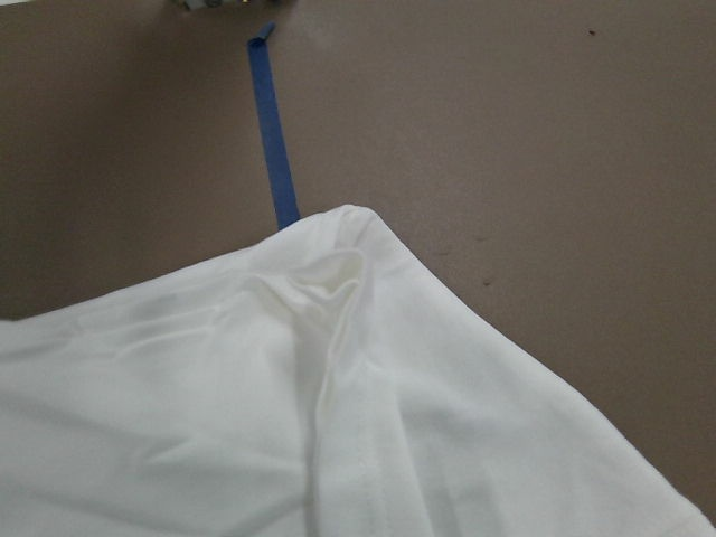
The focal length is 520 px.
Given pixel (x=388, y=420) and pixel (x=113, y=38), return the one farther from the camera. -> Pixel (x=113, y=38)
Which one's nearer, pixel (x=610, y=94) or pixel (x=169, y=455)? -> Pixel (x=169, y=455)
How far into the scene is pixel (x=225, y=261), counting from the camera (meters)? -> 0.212 metres
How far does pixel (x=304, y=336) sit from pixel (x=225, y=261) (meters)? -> 0.047 metres
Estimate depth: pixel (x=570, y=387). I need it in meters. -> 0.191 metres
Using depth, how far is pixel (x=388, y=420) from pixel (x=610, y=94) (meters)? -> 0.205 metres
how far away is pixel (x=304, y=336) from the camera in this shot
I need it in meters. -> 0.198 metres
